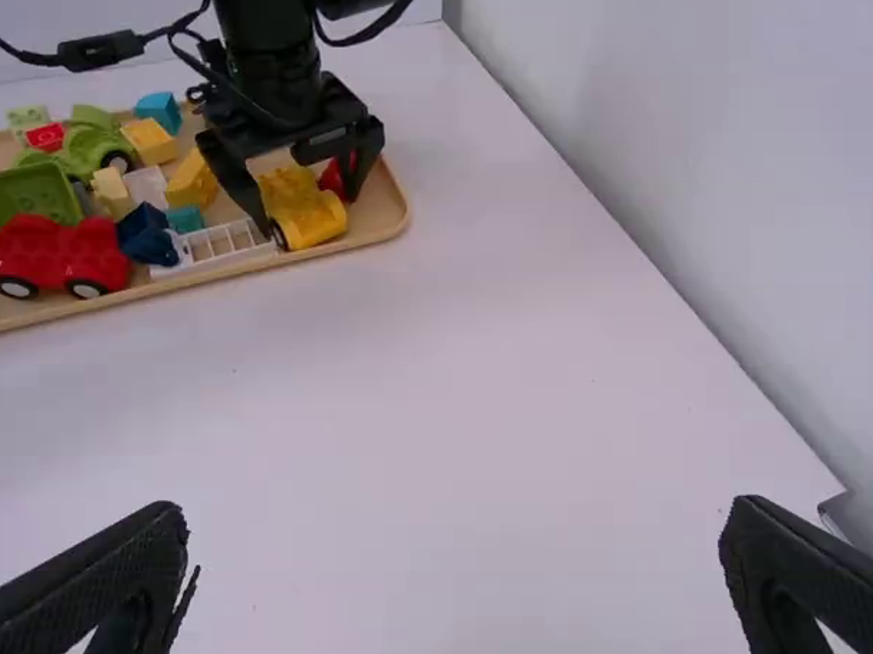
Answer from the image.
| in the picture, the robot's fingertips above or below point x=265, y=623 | above |
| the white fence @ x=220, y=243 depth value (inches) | 18 |
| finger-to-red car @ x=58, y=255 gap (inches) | 17 |
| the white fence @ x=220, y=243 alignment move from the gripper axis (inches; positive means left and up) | [8, -3] |
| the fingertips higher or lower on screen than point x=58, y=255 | lower |
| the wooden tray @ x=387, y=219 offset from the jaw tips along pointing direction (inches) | 17 |
